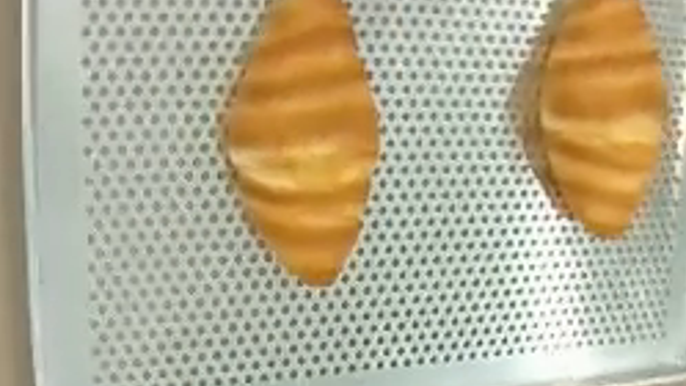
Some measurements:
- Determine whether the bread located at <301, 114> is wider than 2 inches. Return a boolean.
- True
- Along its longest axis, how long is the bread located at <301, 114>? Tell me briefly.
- At full length, the bread located at <301, 114> measures close to 5.2 inches.
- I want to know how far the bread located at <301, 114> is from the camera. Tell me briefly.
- Measured from the camera, the bread located at <301, 114> is 17.5 inches away.
